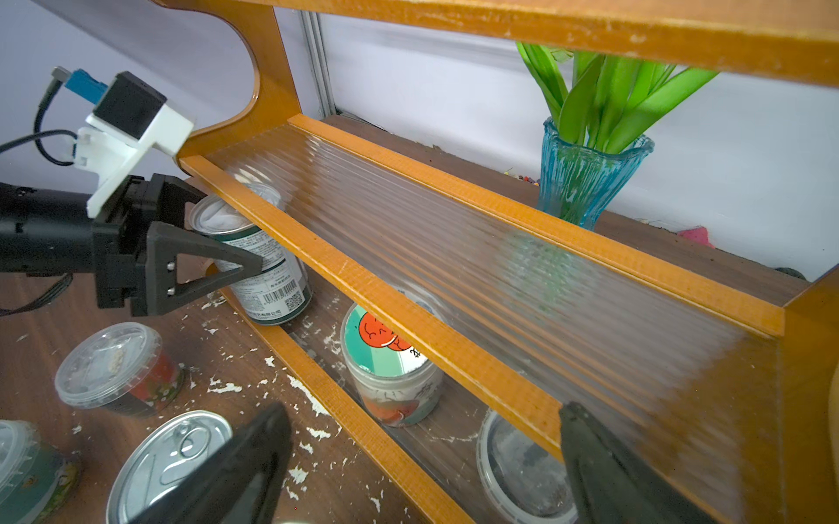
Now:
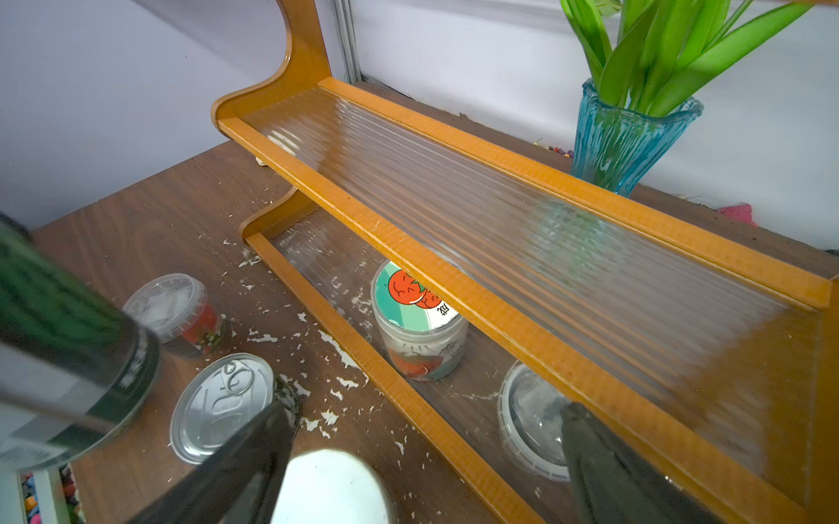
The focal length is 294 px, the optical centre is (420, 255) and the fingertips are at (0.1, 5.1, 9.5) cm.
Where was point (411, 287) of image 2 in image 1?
[383, 328]
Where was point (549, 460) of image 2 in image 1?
[531, 511]
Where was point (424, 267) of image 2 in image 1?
[393, 312]
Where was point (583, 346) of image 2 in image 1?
[557, 388]
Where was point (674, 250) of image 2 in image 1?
[638, 282]
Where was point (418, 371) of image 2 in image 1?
[394, 417]
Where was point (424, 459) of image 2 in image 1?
[402, 515]
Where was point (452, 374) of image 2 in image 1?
[430, 417]
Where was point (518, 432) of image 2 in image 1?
[498, 481]
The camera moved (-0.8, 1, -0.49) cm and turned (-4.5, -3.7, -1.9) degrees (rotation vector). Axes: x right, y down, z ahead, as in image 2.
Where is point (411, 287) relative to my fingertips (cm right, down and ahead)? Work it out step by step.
Match in image 1: (383, 328)
Lens distortion: small, but non-square pixels can throw off triangulation
Depth by eye ≈ 23.9 cm
Right of the camera ≈ -0.8 cm
Down from the camera ≈ 2.4 cm
Offset = (right, down, depth) - fingertips = (-0.8, 2.4, 23.9) - (0.1, 5.1, 9.5) = (-0.9, -2.7, 14.4) cm
If I closed now, would that point be between the fingertips? no
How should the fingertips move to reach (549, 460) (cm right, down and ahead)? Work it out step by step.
Match in image 1: (531, 511)
Lens distortion: small
With the camera's turn undone = (531, 511) rotated by (4.5, 3.7, 1.9) degrees = (537, 482)
Shift in y = 482 - 460 = 22 px
Pixels from centre = 482 - 255 = 227 px
Depth = (focal length * move down - pixels from centre * move ahead) / shift = (294 * 1 - 227 * (-0.49)) / 22 = (294 - (-111.23)) / 22 = 405.23 / 22 = 18.4 cm
Right of the camera ≈ 8.0 cm
Down from the camera ≈ 12.0 cm
Offset = (right, down, depth) - fingertips = (8.0, 12.0, 18.4) - (0.1, 5.1, 9.5) = (7.9, 6.9, 8.9) cm
If I closed now, would that point be between the fingertips? no
